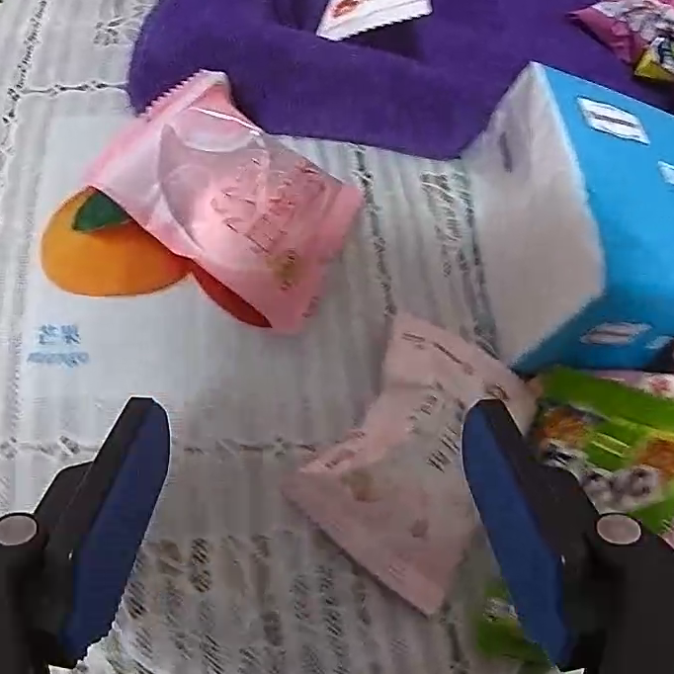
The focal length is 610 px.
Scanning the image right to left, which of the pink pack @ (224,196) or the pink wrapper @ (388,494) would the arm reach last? The pink pack.
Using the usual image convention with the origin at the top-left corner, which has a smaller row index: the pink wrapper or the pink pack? The pink pack.
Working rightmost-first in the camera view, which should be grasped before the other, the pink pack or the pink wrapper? The pink wrapper.
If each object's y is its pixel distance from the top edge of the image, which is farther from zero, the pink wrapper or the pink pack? The pink wrapper.
